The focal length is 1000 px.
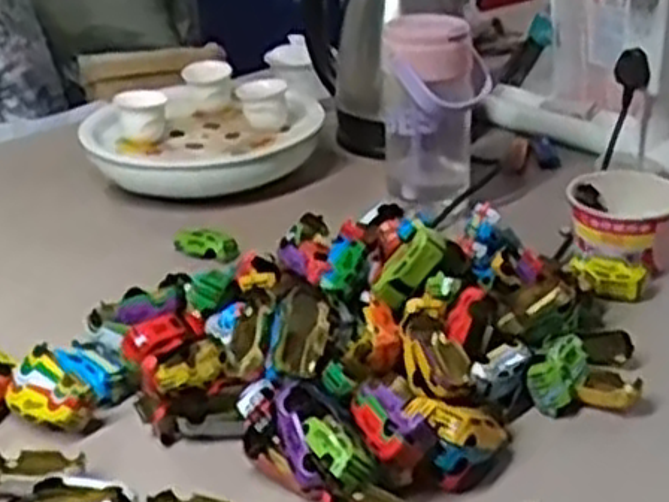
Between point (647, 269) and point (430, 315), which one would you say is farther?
point (647, 269)

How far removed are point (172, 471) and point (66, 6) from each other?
2.031m

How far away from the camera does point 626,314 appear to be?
0.778m

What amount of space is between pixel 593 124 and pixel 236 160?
38.5 centimetres

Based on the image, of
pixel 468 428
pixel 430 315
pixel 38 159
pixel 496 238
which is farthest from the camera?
pixel 38 159

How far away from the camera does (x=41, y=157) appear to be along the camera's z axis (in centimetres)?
112.2

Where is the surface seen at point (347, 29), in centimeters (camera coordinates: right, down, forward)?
(1.4, -25.1, 113.6)

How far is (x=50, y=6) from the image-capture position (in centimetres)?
245.9

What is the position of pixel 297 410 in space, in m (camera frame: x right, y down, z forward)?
(-0.022, 0.098, 0.620)

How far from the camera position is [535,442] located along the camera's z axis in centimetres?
69.9

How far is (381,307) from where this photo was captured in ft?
2.344

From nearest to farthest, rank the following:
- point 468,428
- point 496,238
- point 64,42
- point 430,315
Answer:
point 468,428
point 430,315
point 496,238
point 64,42

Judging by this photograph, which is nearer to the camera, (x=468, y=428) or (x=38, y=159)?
(x=468, y=428)

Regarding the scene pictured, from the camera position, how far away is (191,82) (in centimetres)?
111.8

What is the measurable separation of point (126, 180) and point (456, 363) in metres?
0.462

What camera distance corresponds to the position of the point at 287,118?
3.532 ft

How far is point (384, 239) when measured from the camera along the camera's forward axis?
2.469 feet

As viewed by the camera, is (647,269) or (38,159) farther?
(38,159)

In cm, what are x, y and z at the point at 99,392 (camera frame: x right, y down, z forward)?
(-16.1, 9.7, 70.2)

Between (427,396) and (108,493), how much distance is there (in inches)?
8.05

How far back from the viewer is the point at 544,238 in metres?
0.912

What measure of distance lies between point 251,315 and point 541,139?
0.501 meters

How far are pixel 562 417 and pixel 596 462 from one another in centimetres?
4.9
